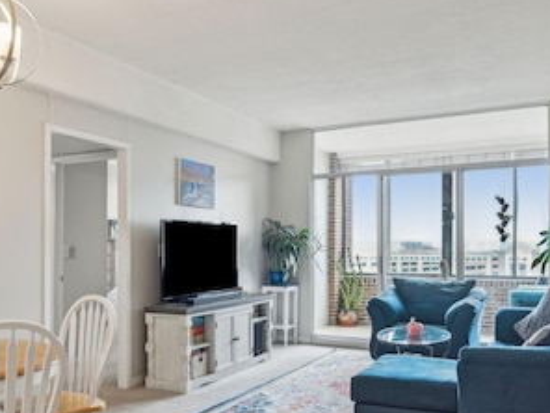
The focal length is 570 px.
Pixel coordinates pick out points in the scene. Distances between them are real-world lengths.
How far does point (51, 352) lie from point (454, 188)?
6.44 meters

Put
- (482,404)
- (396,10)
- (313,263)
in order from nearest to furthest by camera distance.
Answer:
(482,404) → (396,10) → (313,263)

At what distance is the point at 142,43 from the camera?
425 cm

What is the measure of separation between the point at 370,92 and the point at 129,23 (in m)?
2.52

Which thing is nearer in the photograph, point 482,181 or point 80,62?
point 80,62

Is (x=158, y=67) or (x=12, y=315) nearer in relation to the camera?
(x=12, y=315)

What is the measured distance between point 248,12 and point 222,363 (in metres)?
2.98

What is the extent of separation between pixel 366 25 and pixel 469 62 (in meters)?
1.22

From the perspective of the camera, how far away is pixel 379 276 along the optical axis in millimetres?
8075

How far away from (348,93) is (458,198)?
2.67 metres

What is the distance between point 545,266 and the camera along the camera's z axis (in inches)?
233

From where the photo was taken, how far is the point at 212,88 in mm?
5416

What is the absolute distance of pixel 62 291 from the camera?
19.4ft

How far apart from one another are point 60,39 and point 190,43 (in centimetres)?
91

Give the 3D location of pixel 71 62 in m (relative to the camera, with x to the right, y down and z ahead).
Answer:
(-1.48, -1.03, 4.17)

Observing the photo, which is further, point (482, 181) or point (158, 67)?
point (482, 181)

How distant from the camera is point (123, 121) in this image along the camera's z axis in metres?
4.85

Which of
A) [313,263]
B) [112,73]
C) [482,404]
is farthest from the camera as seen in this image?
[313,263]

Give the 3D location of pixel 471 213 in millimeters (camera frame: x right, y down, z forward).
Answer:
(2569, 104, 7528)

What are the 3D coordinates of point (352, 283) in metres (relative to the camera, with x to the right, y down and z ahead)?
(1.12, 1.13, 8.20)

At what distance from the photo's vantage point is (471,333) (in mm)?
4919

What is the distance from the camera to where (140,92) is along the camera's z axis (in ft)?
16.1

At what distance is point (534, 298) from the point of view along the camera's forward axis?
5422mm
